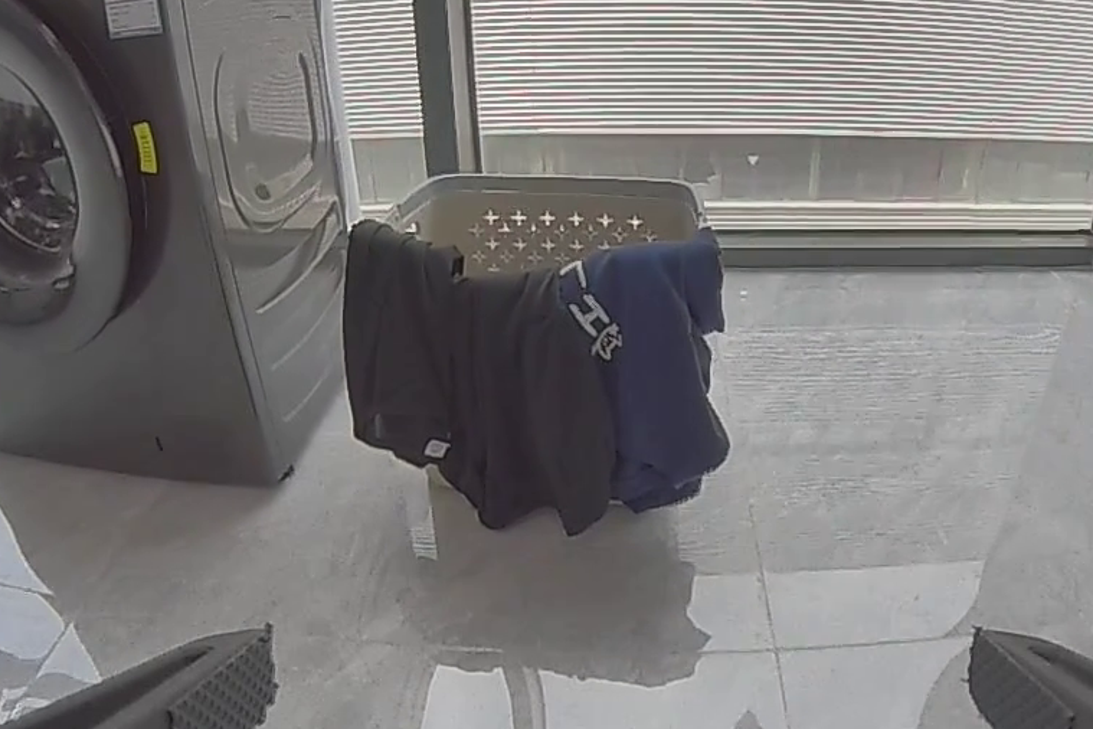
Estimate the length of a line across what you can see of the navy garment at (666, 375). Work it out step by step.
Real span ≈ 27.5 cm
Edge pixels: (632, 245), (697, 491)
Apparent span = √((697 − 632)² + (491 − 245)²) = 254 px
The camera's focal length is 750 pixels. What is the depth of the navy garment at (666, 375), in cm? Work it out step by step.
Depth = focal length × real span ÷ apparent span = 750 × 27.5 ÷ 254 = 81.2 cm
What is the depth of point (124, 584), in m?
0.770
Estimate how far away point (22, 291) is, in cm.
82.1
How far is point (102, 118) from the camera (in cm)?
67.6
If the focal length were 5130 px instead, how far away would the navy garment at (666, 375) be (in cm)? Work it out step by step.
Depth = focal length × real span ÷ apparent span = 5130 × 27.5 ÷ 254 = 555.4 cm
